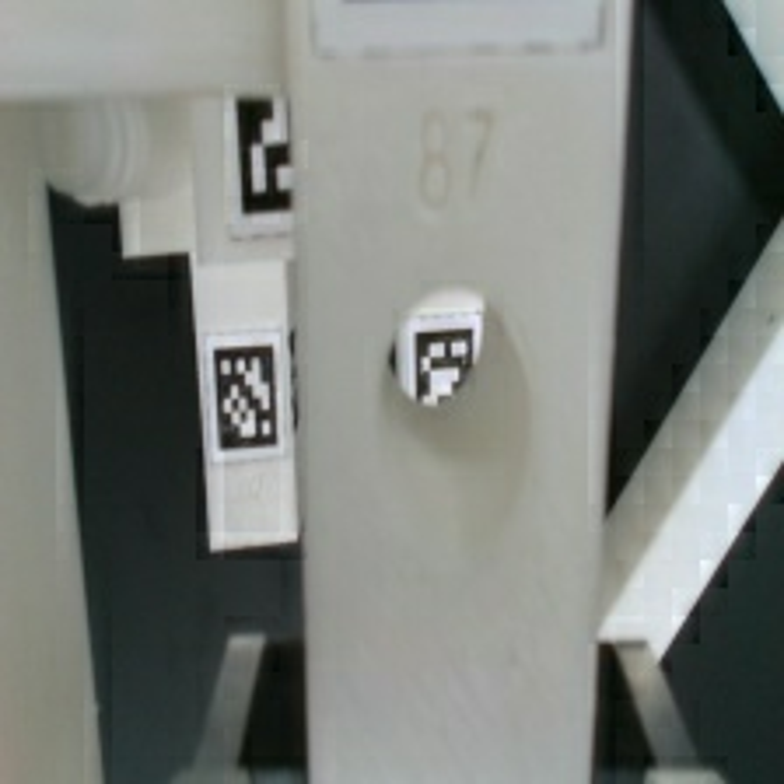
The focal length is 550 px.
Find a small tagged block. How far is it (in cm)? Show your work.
Pixel: (246, 372)
Opposite edges: (206, 397), (283, 394)
Span in pixels = √((283 − 206)² + (397 − 394)²) = 77 px
True span ≈ 2.6 cm
Distance from the camera = focal length × true span / span in pixels = 550 × 2.6 / 77 = 18.6 cm
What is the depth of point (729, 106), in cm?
20.2
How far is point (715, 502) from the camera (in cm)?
18.8
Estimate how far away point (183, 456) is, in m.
0.221
